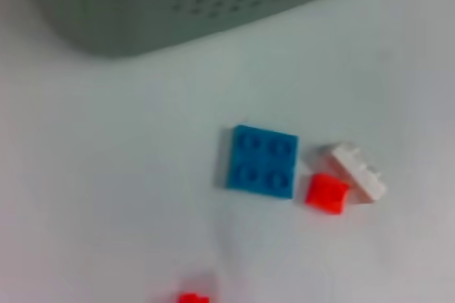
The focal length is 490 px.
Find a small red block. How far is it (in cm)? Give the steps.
Position in the image: (328, 190)
Endpoints: (310, 186), (346, 198)
Size in the image = sqrt((346 - 310)^2 + (198 - 186)^2) = 38 px
Real size ≈ 1.7 cm
Depth = focal length * real size / size in the image = 490 * 1.7 / 38 = 21.9 cm
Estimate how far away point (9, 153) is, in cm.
22.6
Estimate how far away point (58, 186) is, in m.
0.226
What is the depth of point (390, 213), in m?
0.249
